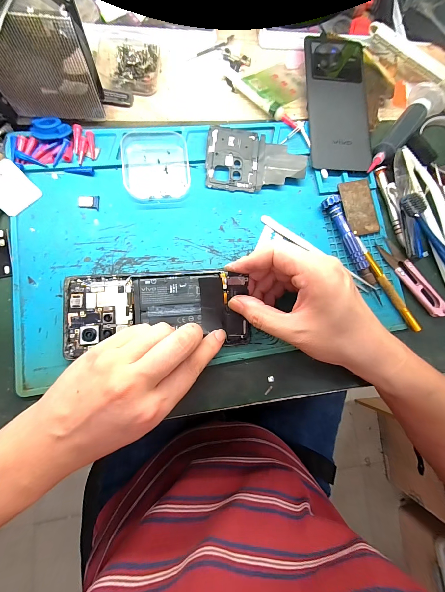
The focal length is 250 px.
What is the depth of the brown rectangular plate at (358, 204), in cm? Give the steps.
Endpoints: (352, 181), (365, 235)
Actual size ~ 6.2 cm
Size in pixels = sqrt((365 - 352)**2 + (235 - 181)**2) = 56 px
Depth = focal length * actual size / size in pixels = 250 * 6.2 / 56 = 27.7 cm
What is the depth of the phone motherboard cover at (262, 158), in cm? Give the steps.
Endpoints: (205, 156), (306, 170)
Actual size ~ 10.8 cm
Size in pixels = sqrt((306 - 205)**2 + (170 - 156)**2) = 102 px
Depth = focal length * actual size / size in pixels = 250 * 10.8 / 102 = 26.5 cm
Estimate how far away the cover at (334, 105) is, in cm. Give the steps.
Endpoints: (332, 38), (341, 171)
Actual size ~ 15.2 cm
Size in pixels = sqrt((341 - 332)**2 + (171 - 38)**2) = 133 px
Depth = focal length * actual size / size in pixels = 250 * 15.2 / 133 = 28.6 cm
